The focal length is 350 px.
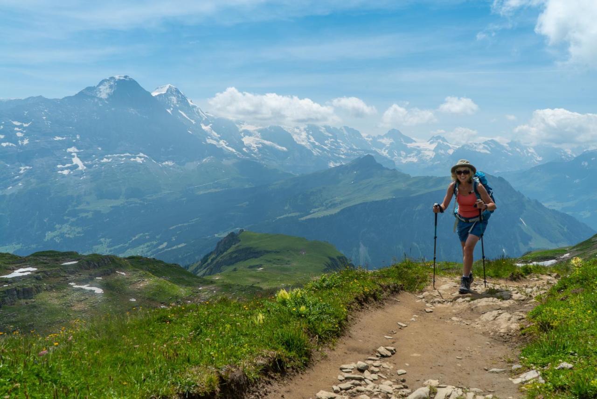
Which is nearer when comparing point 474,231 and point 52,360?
point 52,360

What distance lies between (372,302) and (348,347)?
12.0ft

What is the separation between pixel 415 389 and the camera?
696 cm

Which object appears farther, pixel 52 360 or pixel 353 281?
pixel 353 281

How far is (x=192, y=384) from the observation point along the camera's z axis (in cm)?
579

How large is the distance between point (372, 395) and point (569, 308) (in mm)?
5531

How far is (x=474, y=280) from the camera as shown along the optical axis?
15461 millimetres

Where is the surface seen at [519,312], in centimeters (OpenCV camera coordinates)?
(663, 340, 1063)

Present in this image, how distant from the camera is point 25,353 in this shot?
5.79 meters

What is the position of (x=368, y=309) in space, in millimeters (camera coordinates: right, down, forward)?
(2381, 3718, 12016)

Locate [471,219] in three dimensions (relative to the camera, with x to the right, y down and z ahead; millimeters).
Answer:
(6711, 761, 13758)

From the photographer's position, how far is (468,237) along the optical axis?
13.8m

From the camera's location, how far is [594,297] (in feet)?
28.1

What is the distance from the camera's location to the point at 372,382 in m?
7.35

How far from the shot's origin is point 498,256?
66.7 feet

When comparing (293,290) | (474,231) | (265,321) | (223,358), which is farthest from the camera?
(474,231)

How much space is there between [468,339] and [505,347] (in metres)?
1.00

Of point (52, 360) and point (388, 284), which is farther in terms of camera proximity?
point (388, 284)

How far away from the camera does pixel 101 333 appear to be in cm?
829

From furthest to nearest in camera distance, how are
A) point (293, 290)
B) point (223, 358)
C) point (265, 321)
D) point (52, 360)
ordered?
point (293, 290) > point (265, 321) > point (223, 358) > point (52, 360)

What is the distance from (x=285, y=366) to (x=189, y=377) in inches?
89.5

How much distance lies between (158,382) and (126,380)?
52 centimetres

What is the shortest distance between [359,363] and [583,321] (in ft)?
15.8
